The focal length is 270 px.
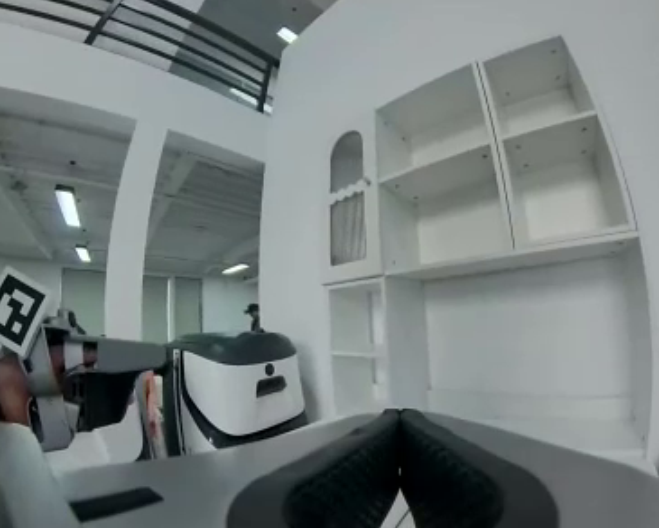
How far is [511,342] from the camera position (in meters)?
0.721

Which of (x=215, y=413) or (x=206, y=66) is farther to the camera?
(x=206, y=66)

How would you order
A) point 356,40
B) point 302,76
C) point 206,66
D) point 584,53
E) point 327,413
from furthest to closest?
point 206,66
point 302,76
point 356,40
point 327,413
point 584,53

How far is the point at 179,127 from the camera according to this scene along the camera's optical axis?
1859 millimetres

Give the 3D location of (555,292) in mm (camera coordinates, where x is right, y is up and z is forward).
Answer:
(672, -83, 636)

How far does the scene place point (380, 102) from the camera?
1309mm

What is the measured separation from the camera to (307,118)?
1.840 metres

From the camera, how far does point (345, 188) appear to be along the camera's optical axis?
3.343 feet

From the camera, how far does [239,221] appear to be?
12.850 ft

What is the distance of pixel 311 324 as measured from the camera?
1.495 metres

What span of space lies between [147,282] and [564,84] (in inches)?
302.24

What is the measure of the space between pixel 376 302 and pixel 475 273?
47.1 cm

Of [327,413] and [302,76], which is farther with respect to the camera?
[302,76]

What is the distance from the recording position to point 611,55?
1.546 ft

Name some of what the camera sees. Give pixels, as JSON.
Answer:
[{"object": "black railing", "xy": [109, 2]}]

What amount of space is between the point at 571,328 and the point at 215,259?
611.7 cm

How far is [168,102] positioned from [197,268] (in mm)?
4968

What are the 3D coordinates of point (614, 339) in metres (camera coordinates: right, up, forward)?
(0.782, -0.213, 0.481)
